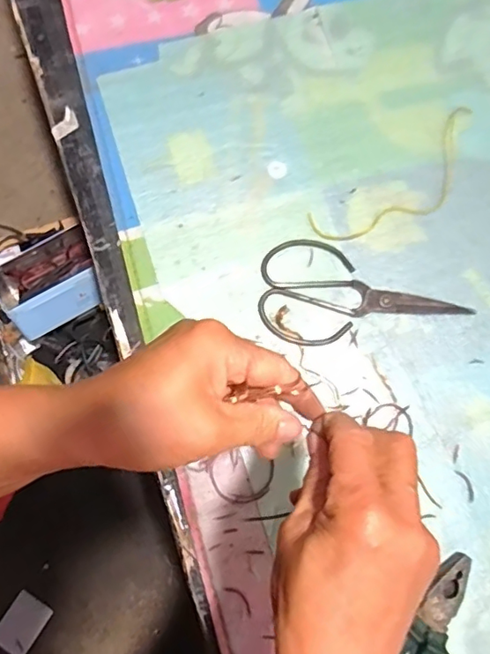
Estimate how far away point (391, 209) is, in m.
0.554
